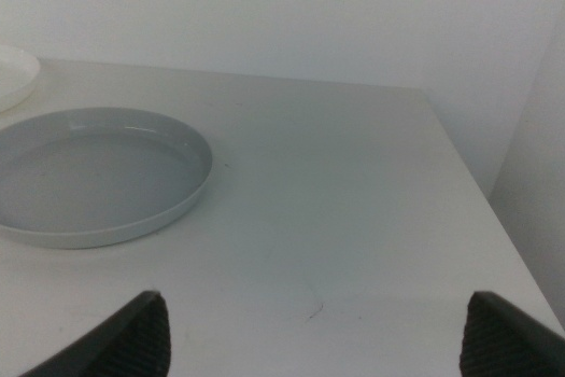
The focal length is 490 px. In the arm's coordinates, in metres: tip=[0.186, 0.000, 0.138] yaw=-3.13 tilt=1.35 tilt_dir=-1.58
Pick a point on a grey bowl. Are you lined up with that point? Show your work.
Grey bowl: pixel (84, 177)
Spot straight below the gripper: below the image
Offset right in the image ≈ -0.169 m
Offset up in the image ≈ 0.257 m
Image right, in the arm's axes = (cos(yaw), sin(yaw)) = (cos(-3.13), sin(-3.13)) = (-1.000, -0.012)
Image up, in the arm's axes = (-sin(yaw), cos(yaw)) = (0.012, -1.000)
Move = offset right * image right + offset up * image up = -0.169 * (-1.000, -0.012) + 0.257 * (0.012, -1.000) = (0.172, -0.255) m
Goal = tip + move = (0.186, 0.000) + (0.172, -0.255) = (0.358, -0.255) m
Length of the move = sqrt(0.172^2 + (-0.255)^2) = 0.308 m
Lined up (within 0.02 m)? 0.308 >= 0.02, so no
